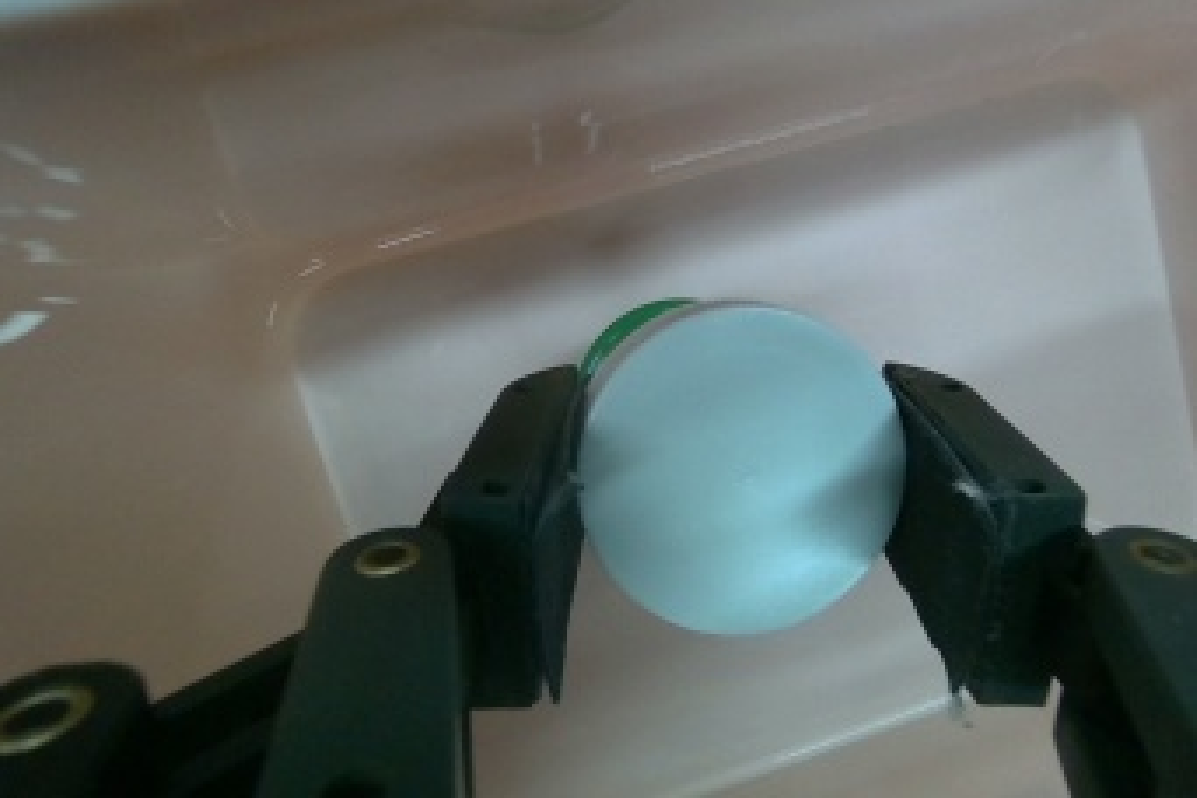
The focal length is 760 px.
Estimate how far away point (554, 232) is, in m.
0.165
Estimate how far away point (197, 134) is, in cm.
14.9
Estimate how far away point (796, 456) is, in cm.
9.1
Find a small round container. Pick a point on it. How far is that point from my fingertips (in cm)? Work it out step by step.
Where the fingertips would meet: at (723, 428), depth ~ 11.4 cm
Small round container: at (743, 442), depth ~ 9.0 cm
Forward = object depth - fingertip depth = 9.0 - 11.4 = -2.4 cm
Right of the fingertips ~ 0.1 cm
Down from the fingertips ~ 0.0 cm
Total distance = sqrt(forward**2 + right**2 + down**2) = sqrt((-2.4)**2 + 0.1**2 + 0.0**2) = 2.4 cm
